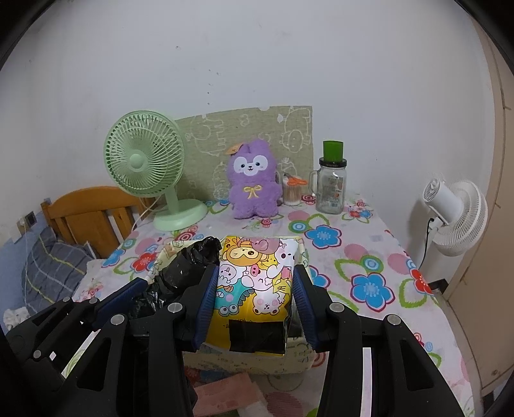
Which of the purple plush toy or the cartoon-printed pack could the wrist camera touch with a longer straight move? the purple plush toy
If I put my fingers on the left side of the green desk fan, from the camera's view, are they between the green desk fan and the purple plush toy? no
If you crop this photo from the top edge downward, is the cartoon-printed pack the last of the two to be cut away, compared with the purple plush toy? yes
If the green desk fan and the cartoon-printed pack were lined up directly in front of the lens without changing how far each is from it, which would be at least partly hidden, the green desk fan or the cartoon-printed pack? the green desk fan
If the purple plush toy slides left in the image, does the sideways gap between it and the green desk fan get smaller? yes
